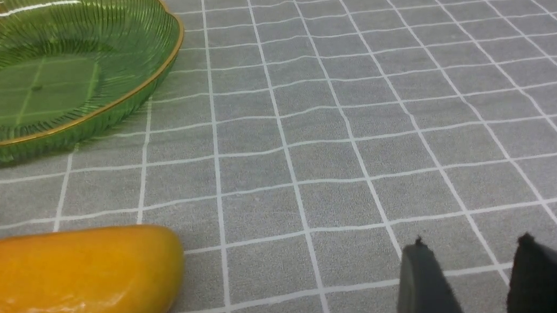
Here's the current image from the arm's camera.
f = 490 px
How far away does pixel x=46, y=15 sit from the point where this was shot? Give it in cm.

approximately 46 centimeters

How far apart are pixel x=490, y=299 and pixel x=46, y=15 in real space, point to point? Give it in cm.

approximately 44 centimeters

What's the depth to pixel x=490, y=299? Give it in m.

approximately 0.24 meters

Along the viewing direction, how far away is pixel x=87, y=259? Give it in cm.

approximately 21 centimeters

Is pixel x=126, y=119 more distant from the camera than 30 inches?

nope

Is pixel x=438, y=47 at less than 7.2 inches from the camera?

nope

